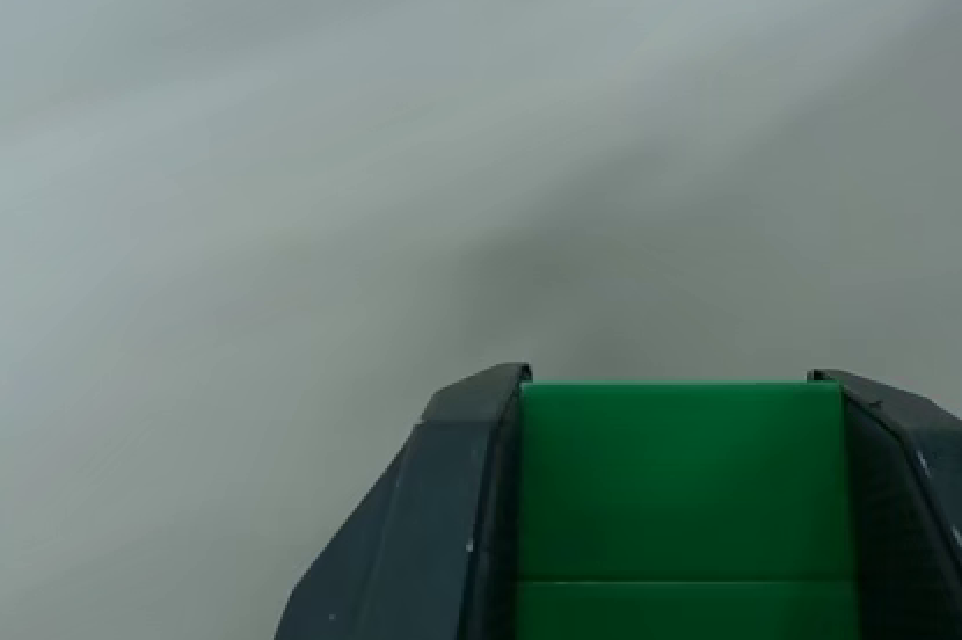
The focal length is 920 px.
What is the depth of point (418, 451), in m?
0.075
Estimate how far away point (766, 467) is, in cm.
8.5
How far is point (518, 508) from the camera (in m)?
0.083
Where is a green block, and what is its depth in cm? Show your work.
Position in the image: (650, 483)
Edge pixels: (686, 386), (686, 580)
Size in the image = 580 - 386 = 194 px
Real size ≈ 1.8 cm
Distance from the camera = focal length · real size / size in the image = 920 · 1.8 / 194 = 8.5 cm
